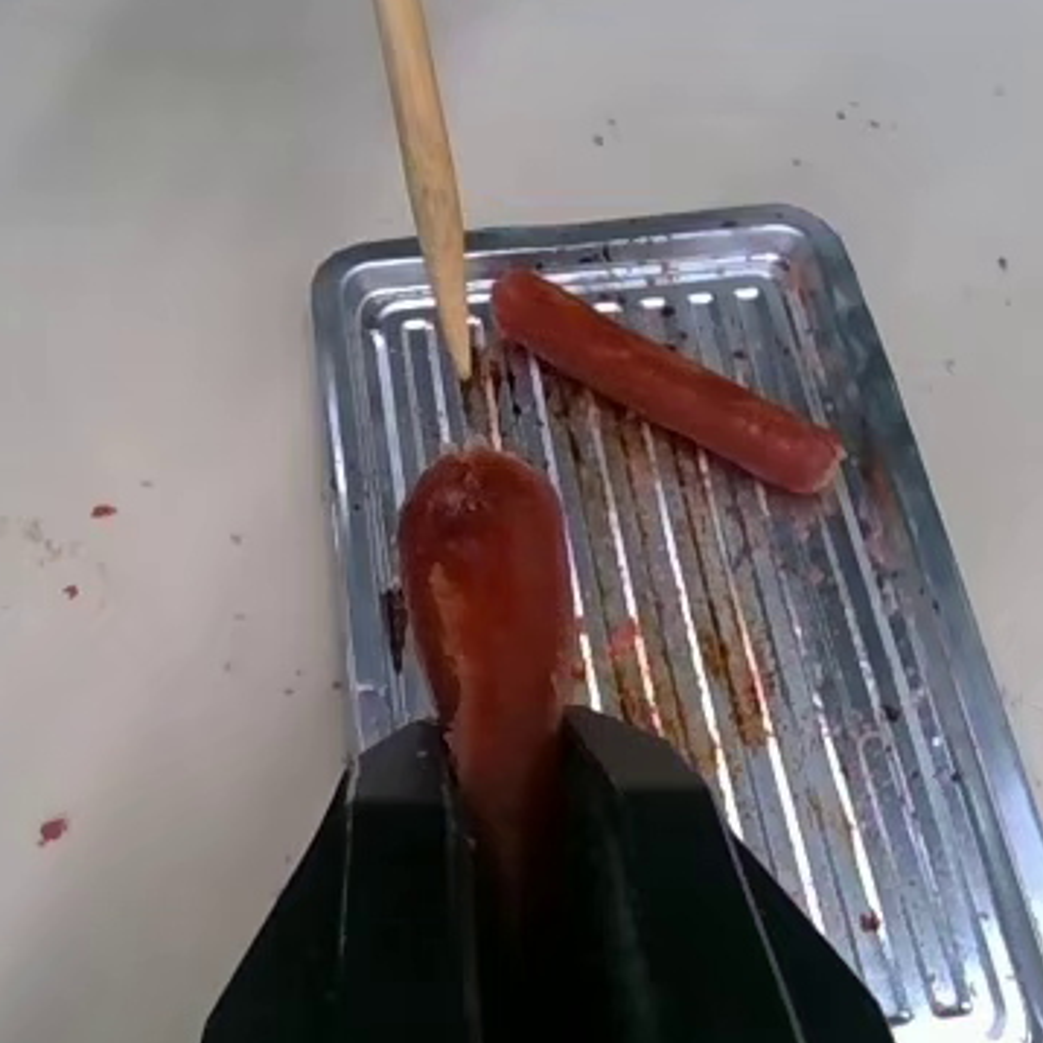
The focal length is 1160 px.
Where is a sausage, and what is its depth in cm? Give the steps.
Pixel: (700, 406)
Edge pixels: (494, 295), (830, 475)
Span in pixels = sqrt((830 - 494)**2 + (475 - 295)**2) = 381 px
True span ~ 8.9 cm
Depth = focal length * true span / span in pixels = 1160 * 8.9 / 381 = 27.1 cm
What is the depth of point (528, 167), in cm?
31.0
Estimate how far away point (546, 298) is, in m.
0.271
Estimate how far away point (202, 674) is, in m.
0.251
